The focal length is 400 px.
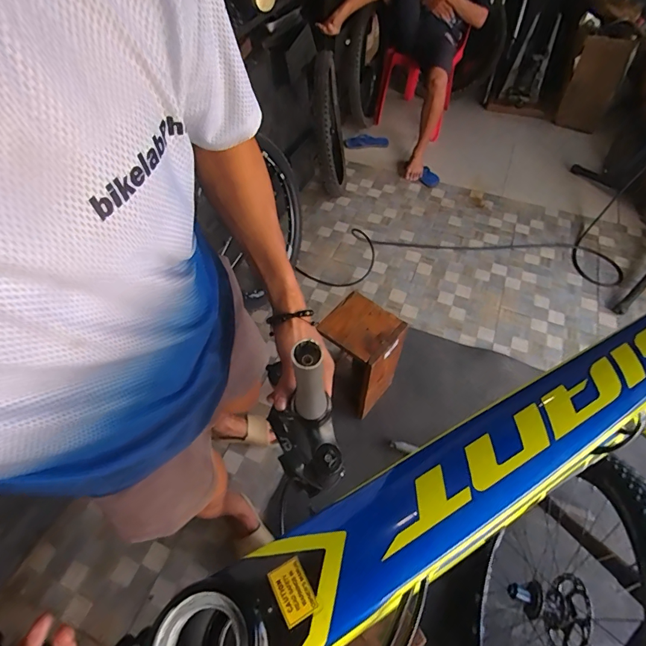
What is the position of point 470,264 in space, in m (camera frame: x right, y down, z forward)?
(0.741, -0.291, 1.992)

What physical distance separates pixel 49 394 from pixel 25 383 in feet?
0.071

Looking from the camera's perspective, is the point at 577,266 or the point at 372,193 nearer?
the point at 577,266

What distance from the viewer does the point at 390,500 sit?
0.697ft

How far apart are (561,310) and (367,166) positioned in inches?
55.29

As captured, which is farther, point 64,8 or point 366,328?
point 366,328

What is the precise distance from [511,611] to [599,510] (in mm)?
445

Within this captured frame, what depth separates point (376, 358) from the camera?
3.843ft

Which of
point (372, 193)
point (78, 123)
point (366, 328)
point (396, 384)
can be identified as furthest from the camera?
point (372, 193)

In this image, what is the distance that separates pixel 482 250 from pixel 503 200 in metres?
0.475

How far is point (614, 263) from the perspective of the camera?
2.000 m

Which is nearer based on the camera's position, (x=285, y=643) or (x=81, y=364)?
(x=285, y=643)

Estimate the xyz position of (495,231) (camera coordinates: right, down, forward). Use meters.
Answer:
(0.926, -0.493, 2.134)

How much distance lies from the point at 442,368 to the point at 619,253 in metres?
1.227

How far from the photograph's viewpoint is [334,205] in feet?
7.479

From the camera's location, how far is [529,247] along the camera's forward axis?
6.898 feet

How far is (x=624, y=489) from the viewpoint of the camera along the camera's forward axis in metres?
0.711

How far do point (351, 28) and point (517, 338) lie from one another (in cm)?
189.3

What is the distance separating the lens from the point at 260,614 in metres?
0.182

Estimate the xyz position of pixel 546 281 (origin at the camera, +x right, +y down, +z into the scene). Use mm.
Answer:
(1078, -202, 1921)

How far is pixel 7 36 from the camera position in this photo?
6.56 inches

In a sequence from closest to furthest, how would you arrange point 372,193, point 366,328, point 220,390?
1. point 220,390
2. point 366,328
3. point 372,193

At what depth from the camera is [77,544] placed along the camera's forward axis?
1255 millimetres
